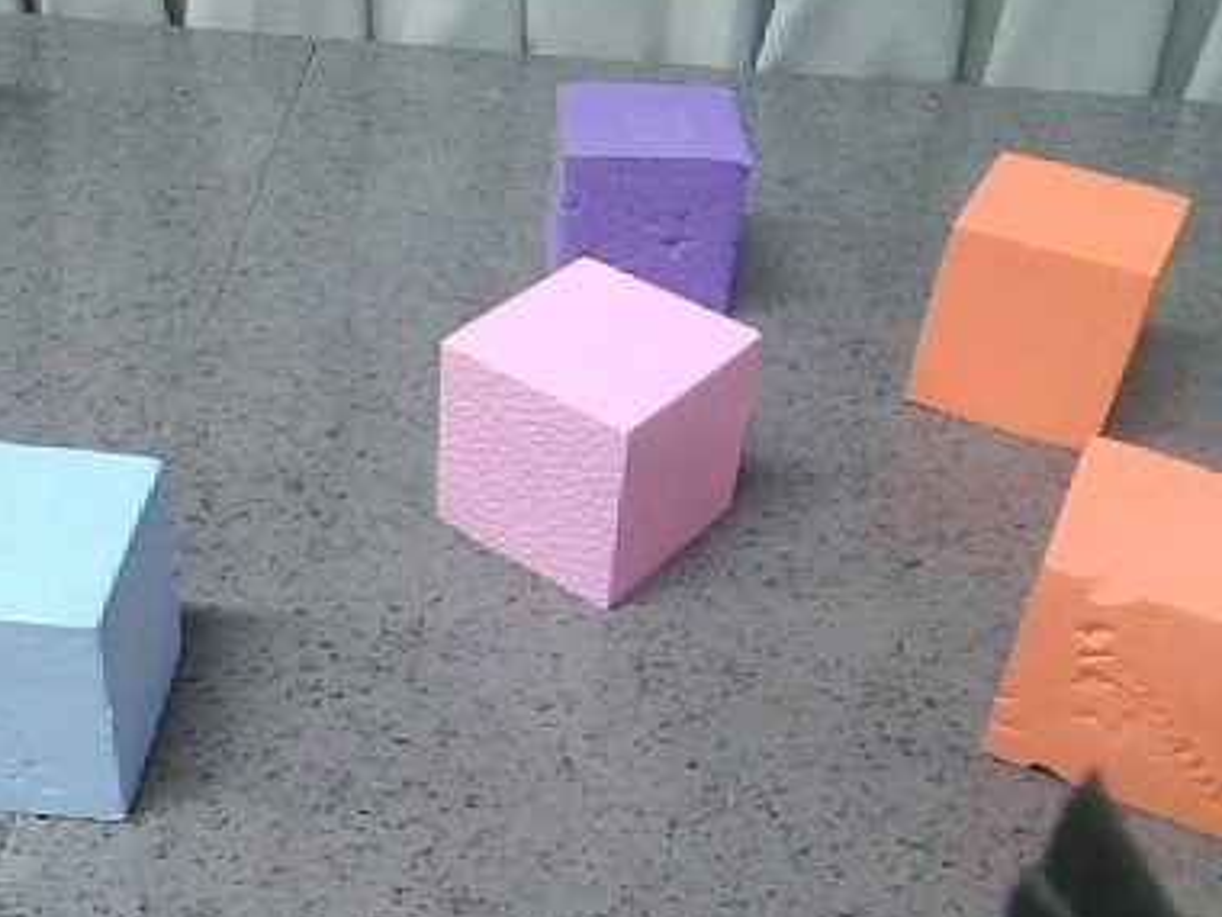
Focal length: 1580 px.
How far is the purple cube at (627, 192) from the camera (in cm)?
51.0
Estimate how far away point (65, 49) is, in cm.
68.0
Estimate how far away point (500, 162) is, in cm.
62.1
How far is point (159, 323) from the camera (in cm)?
51.9
